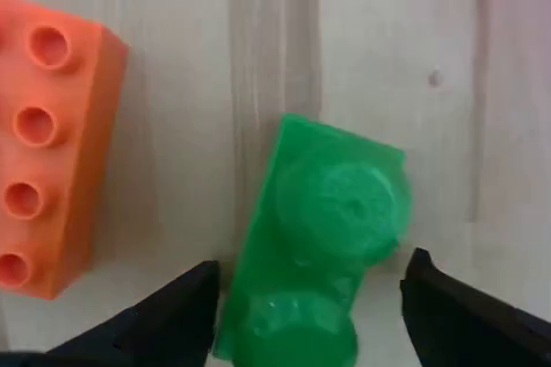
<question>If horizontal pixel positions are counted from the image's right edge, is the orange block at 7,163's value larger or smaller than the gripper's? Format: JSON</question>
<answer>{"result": "larger"}</answer>
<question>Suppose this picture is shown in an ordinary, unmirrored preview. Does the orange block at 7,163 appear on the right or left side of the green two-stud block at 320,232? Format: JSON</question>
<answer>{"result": "left"}</answer>
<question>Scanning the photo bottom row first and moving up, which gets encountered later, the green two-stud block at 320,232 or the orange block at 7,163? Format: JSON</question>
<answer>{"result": "the orange block"}</answer>
